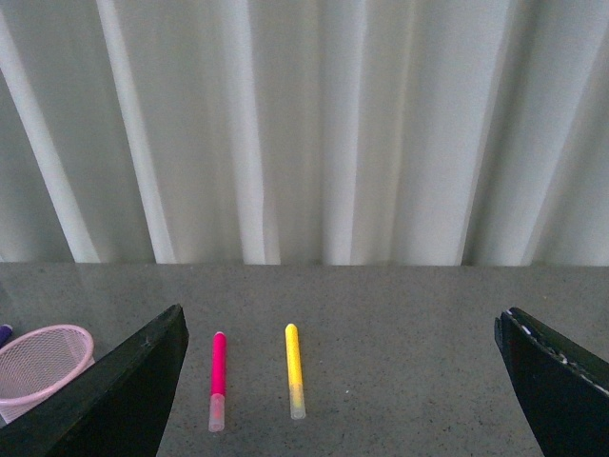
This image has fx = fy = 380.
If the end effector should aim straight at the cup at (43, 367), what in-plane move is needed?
27.8 cm left, then 24.3 cm down
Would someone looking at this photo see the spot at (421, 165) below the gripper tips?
no
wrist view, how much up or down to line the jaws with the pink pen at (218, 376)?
28.6 cm down
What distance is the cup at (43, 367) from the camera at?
38.6 cm
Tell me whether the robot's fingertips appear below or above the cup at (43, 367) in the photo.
above
